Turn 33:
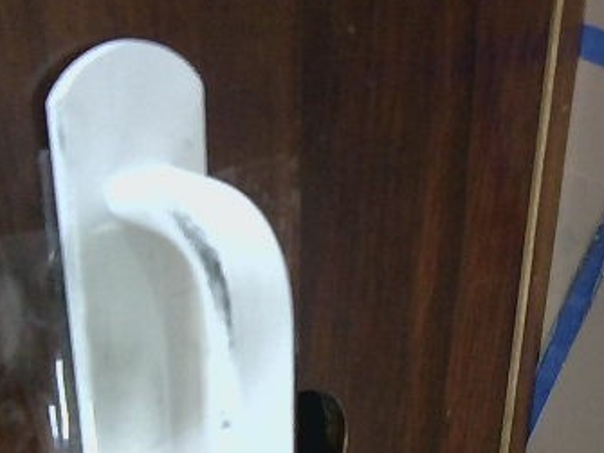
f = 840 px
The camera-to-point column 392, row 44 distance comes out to 19.3 centimetres.
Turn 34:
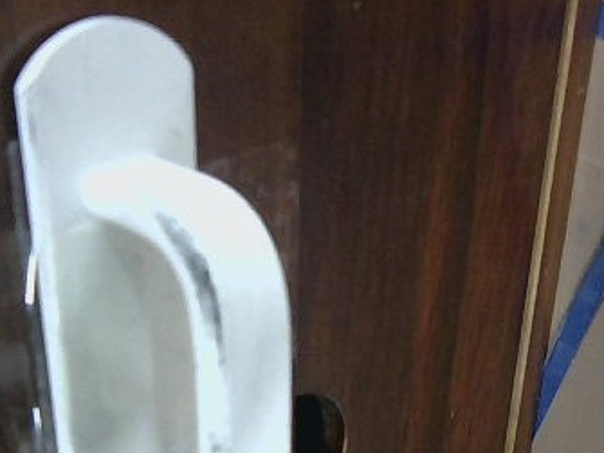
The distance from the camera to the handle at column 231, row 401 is 11.6 centimetres.
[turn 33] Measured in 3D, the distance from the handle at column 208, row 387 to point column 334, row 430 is 9.1 centimetres.
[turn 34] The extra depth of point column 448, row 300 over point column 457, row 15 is 2.9 centimetres.
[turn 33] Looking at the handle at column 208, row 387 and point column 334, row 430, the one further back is point column 334, row 430.
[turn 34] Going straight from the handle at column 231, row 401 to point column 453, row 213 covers 10.9 centimetres.
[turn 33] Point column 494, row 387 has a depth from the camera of 26.3 centimetres.
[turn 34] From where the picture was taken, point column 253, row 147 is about 15.8 centimetres away.
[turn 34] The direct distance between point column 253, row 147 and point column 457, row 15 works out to 6.3 centimetres.
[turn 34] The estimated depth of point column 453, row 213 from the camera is 21.0 centimetres.
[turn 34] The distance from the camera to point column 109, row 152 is 13.0 centimetres.
